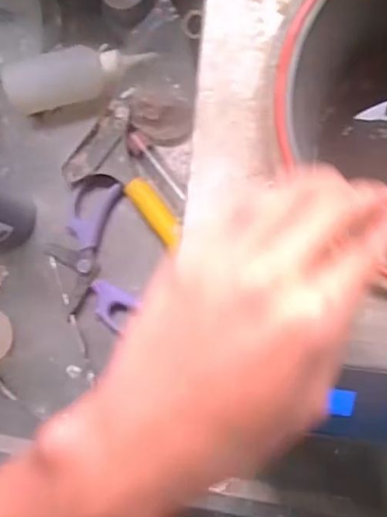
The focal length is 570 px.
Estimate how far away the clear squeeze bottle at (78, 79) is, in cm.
58.2
